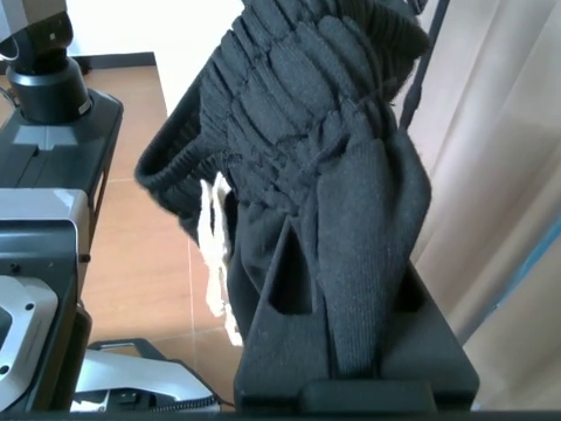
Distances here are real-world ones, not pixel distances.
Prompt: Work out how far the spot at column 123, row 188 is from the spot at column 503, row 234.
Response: 58.7 inches.

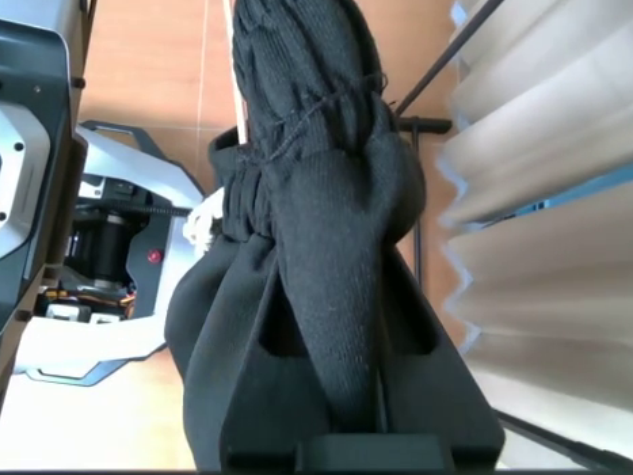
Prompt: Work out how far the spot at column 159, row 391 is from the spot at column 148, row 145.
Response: 26.9 inches.

